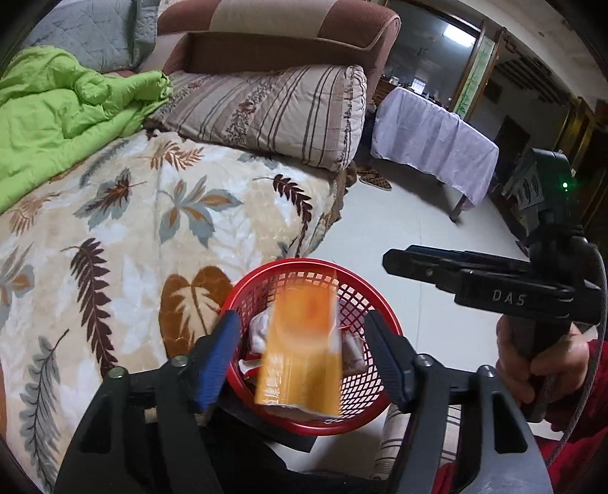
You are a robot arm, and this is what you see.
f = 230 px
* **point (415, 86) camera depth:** 216.6 centimetres
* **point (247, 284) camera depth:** 24.8 centimetres
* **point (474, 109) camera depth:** 196.4 centimetres
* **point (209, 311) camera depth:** 23.2 centimetres
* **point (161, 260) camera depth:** 24.1 centimetres
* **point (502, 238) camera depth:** 181.8 centimetres
